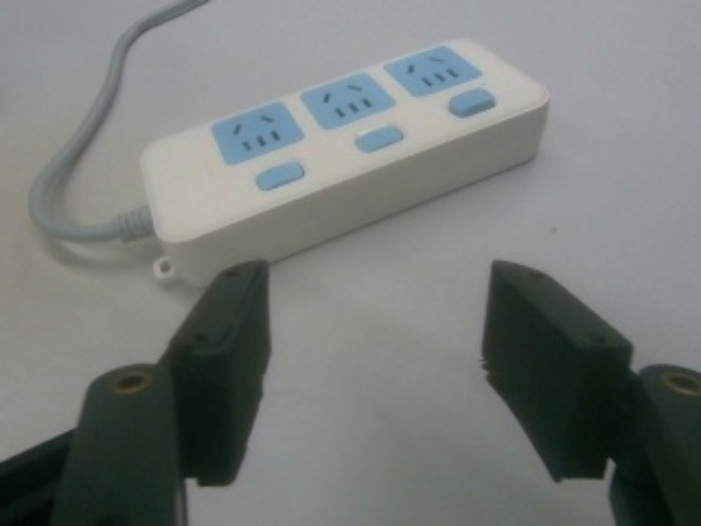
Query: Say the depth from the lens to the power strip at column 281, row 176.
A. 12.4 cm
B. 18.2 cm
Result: B.
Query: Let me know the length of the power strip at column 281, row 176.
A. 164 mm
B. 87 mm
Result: A.
